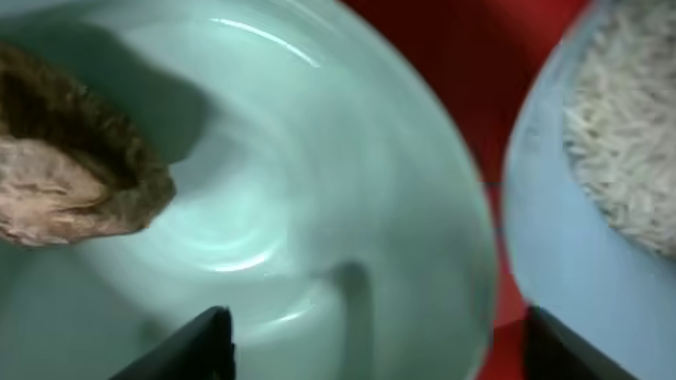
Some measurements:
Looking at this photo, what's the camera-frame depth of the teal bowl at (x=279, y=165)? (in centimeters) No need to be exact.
12cm

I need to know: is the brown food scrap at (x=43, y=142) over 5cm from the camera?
Yes

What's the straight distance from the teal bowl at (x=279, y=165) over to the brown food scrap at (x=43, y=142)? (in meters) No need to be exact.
0.05m

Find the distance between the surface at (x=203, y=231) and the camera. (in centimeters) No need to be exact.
13cm

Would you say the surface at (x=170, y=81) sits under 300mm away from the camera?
Yes

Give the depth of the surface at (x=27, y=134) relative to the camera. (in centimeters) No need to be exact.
9cm

